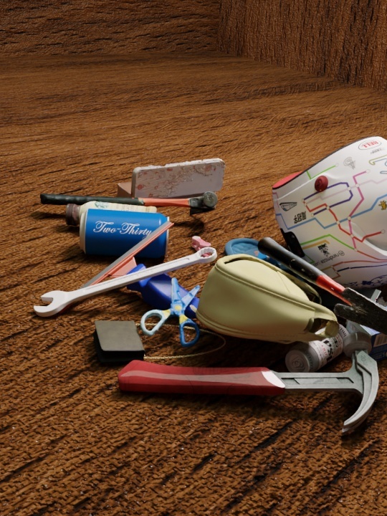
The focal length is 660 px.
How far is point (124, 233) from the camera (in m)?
1.093
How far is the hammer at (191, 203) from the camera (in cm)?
127.3
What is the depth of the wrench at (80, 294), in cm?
96.4
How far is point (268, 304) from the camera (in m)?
0.873
